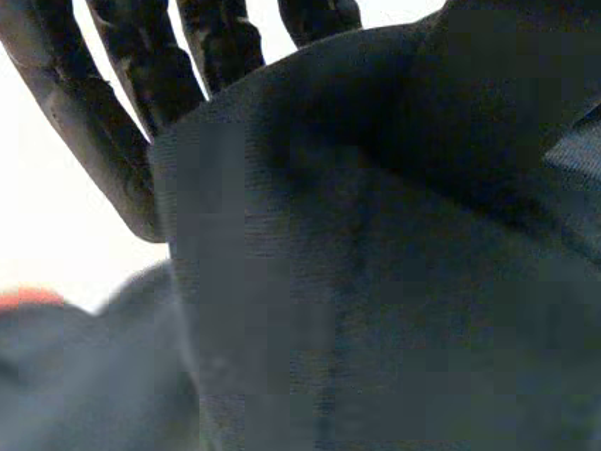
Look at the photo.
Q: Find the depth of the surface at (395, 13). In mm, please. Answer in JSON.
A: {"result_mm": 683}
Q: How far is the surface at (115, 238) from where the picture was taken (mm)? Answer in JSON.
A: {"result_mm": 497}
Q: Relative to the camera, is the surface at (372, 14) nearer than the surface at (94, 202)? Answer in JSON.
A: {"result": false}
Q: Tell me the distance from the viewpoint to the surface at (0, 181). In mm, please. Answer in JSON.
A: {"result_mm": 663}
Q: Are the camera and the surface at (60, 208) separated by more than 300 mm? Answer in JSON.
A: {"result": true}
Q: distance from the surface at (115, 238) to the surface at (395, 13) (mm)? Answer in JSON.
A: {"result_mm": 433}
